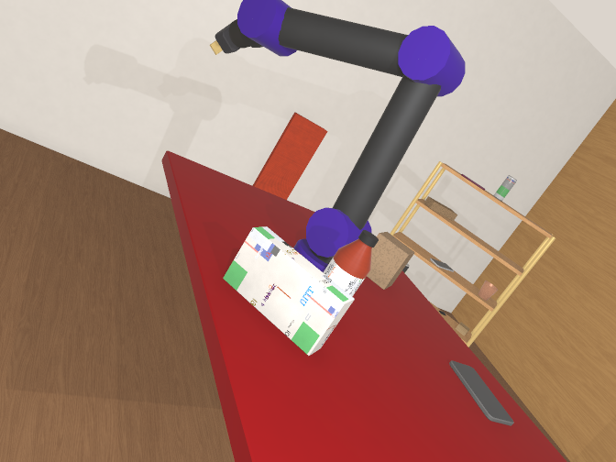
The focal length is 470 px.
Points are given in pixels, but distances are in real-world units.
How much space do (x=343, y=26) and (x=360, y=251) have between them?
0.418 metres

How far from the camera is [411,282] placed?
1211 mm

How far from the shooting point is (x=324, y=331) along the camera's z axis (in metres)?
0.640

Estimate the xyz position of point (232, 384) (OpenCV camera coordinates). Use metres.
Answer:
(-0.083, 0.169, 0.526)

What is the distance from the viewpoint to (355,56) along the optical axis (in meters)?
0.848

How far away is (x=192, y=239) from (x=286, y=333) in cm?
22.8

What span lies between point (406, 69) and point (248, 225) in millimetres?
421

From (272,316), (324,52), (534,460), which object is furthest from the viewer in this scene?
(324,52)

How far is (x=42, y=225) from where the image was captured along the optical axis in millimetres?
2264

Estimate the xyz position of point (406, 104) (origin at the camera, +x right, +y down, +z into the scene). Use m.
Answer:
(0.172, -0.219, 0.810)

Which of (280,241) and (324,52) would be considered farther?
(324,52)

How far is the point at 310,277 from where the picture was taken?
2.122 ft

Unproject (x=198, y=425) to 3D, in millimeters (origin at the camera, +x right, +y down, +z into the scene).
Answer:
(-388, 694, 1712)

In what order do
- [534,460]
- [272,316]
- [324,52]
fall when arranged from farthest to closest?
1. [324,52]
2. [534,460]
3. [272,316]

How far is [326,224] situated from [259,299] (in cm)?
24.0

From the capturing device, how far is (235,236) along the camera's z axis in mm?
869

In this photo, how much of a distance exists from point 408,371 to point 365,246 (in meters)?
0.226

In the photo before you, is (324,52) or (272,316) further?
(324,52)

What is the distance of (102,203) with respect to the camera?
273.1 cm

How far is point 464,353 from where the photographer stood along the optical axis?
38.54 inches

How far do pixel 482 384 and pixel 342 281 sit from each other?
36.9cm

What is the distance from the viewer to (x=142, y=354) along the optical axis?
187.7 cm
